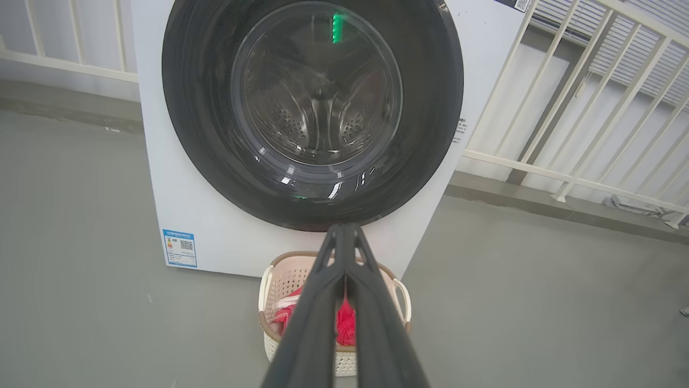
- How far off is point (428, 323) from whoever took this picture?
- 0.7 m
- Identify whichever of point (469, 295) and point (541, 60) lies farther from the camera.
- Point (541, 60)
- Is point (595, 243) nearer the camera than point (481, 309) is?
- No
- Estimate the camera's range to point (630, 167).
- 1.6 m
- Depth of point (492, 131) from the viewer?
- 1.5 m
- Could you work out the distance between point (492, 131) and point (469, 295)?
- 1.1 m
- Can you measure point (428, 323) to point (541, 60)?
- 1.5 m
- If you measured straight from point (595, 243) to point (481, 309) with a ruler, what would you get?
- 1.1 m
